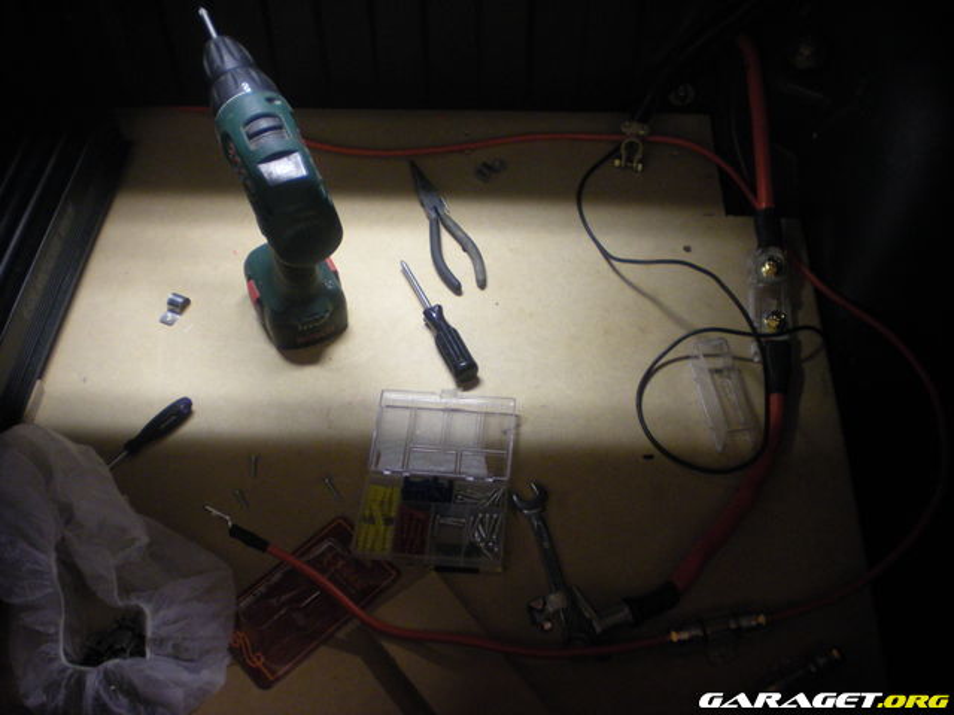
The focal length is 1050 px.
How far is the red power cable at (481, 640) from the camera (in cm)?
78.1
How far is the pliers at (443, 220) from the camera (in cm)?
105.3
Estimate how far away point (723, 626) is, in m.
0.764
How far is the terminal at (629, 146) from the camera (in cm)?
111.3
